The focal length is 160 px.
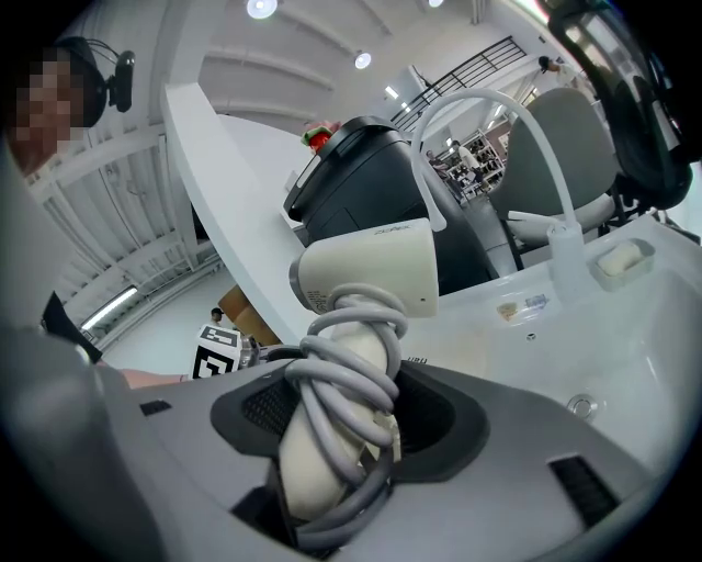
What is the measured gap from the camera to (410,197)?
0.431m

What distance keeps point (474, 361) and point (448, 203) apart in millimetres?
418

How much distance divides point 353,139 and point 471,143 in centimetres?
615.7

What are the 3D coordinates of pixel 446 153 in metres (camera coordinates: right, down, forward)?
(2.922, -3.778, 3.865)

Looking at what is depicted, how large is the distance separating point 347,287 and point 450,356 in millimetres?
279

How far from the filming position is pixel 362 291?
0.319 feet

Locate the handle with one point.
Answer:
(310, 467)

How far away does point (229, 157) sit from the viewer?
20.73 inches

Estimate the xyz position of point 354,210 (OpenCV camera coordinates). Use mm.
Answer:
(16, -224, 520)

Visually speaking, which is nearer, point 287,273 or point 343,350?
point 343,350

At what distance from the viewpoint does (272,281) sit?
514 millimetres

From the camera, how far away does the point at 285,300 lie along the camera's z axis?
1.715 feet

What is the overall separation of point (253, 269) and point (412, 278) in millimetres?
523

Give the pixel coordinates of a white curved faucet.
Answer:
[561,181]

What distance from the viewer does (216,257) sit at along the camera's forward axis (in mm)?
3055

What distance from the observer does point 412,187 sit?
420 millimetres

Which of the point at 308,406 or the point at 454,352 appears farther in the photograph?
the point at 454,352

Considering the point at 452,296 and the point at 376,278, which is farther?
the point at 452,296

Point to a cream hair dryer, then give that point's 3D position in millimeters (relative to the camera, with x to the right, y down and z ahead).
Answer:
[373, 271], at (14, -4, 98)

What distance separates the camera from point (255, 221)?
1.758ft
